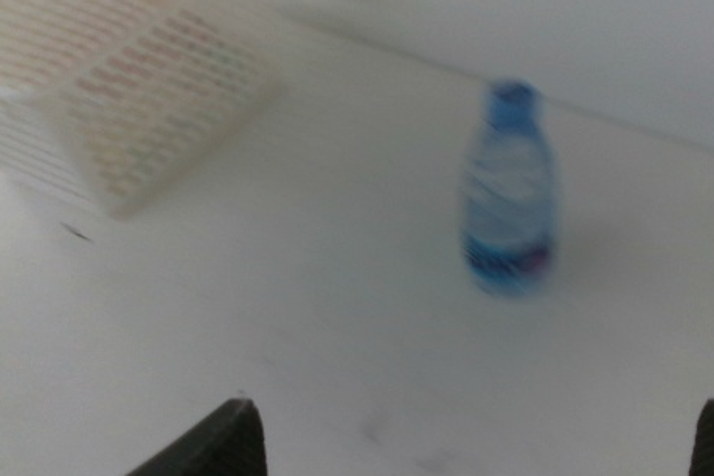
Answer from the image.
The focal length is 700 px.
breadth of the bottle near (x=509, y=196) - 2.5 in.
less depth (the bottle near (x=509, y=196) vs the dustbin near (x=114, y=93)) - The bottle.
